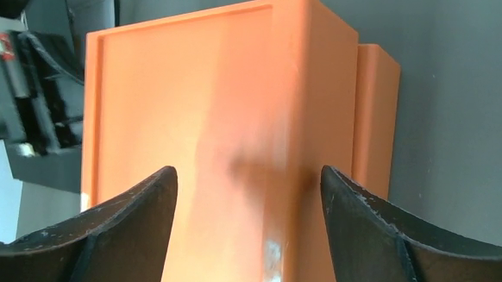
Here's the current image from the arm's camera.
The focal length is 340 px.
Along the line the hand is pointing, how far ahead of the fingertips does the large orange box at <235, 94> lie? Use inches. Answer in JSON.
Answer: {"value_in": 1.4}
